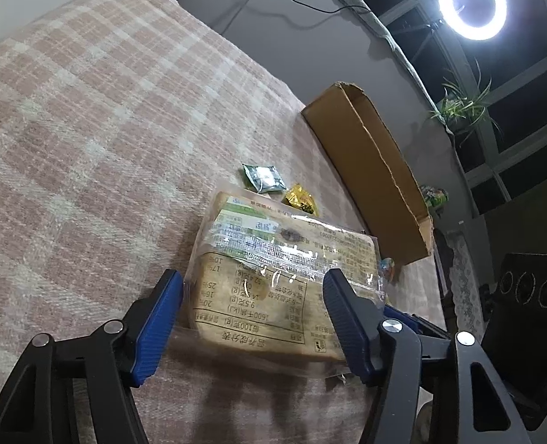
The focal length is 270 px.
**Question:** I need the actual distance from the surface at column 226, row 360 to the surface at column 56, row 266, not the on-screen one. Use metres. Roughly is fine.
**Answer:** Around 0.10 m, point to point.

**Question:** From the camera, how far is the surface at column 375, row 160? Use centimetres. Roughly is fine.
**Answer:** The surface at column 375, row 160 sits about 30 cm away.

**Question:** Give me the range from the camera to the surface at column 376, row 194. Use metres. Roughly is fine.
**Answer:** 0.32 m or so.

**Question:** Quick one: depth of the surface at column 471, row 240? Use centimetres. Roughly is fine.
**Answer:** Around 124 cm.

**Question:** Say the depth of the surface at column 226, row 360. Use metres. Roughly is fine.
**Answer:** Close to 0.13 m.

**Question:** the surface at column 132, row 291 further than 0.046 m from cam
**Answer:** yes

